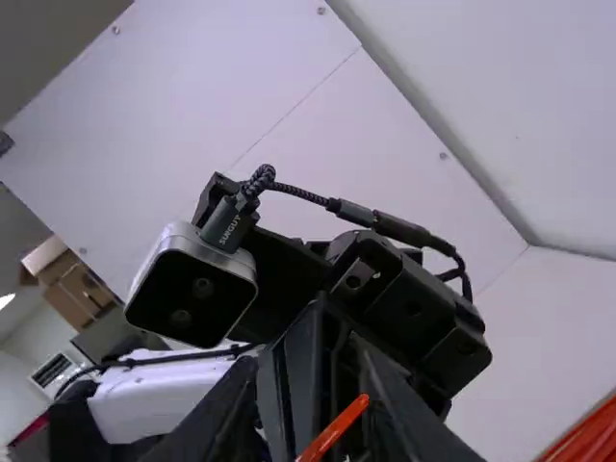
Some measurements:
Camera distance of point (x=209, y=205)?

around 6.0 inches

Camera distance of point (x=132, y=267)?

around 32.5 inches

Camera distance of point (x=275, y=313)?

around 6.8 inches

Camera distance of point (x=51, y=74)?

around 31.1 inches

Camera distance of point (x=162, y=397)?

around 11.6 inches

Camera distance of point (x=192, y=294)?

around 5.7 inches

